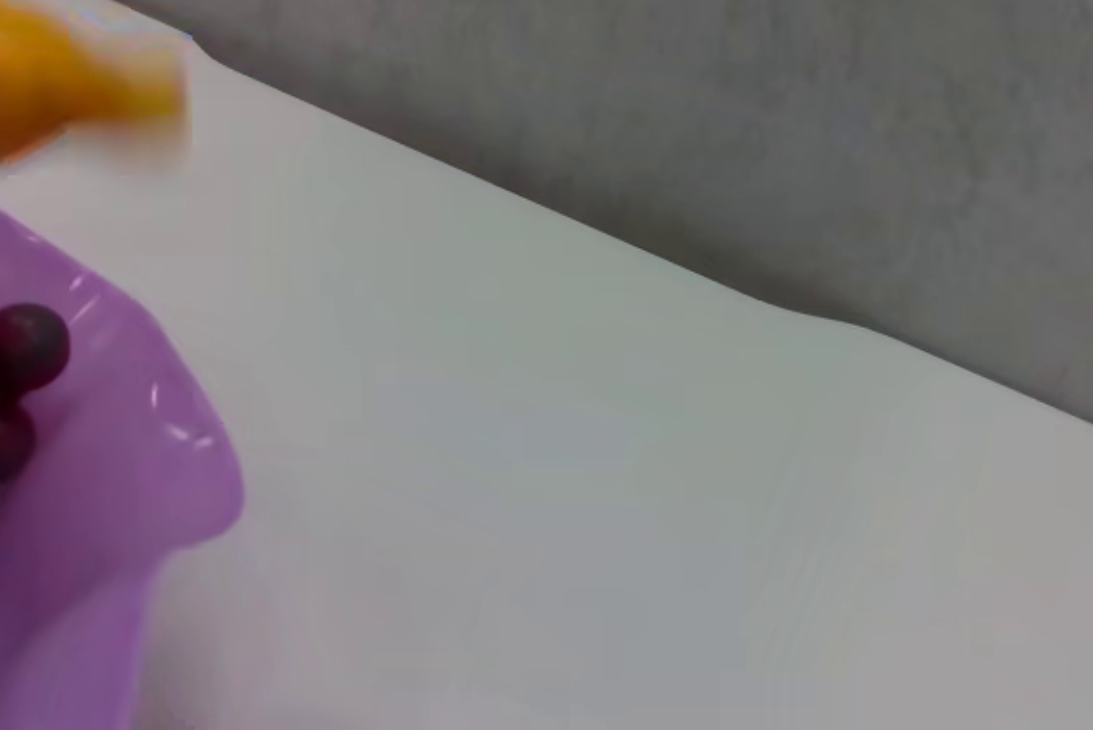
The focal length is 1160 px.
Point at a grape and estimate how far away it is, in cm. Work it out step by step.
Location: (24, 339)
Edge pixels: (5, 309), (48, 382)
Size in the image = √((48 − 5)² + (382 − 309)²) = 85 px
Physical size ≈ 1.8 cm
Depth = focal length × physical size / size in the image = 1160 × 1.8 / 85 = 24.6 cm
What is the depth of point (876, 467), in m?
0.423
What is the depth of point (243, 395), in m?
0.346
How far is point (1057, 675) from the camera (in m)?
0.338
